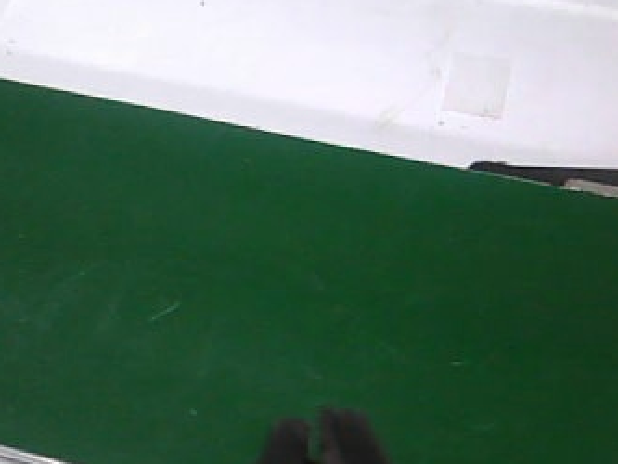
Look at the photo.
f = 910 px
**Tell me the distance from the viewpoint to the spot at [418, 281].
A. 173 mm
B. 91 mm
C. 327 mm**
C

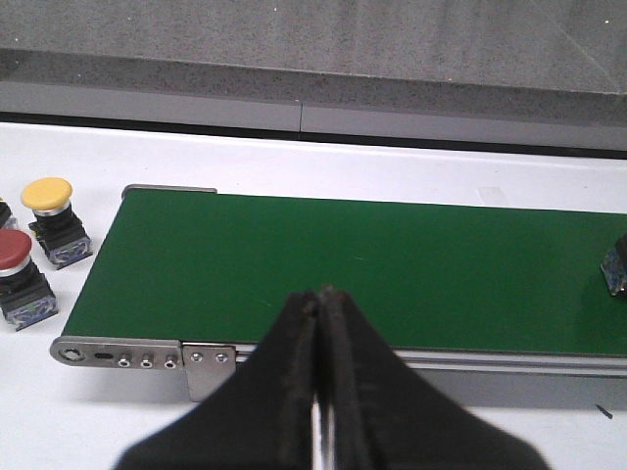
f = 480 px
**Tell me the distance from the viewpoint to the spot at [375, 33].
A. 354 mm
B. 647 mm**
B

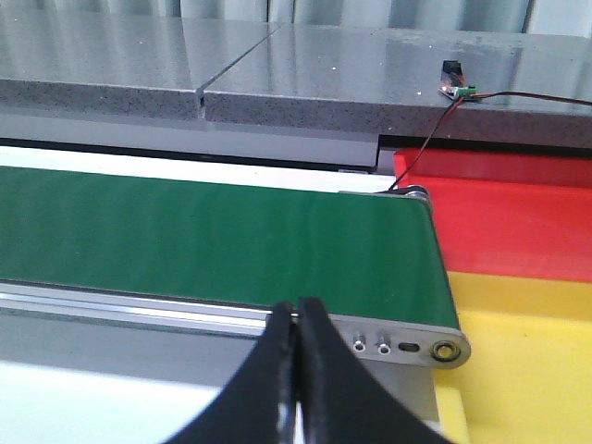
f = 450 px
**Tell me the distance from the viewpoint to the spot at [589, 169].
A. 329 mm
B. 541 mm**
B

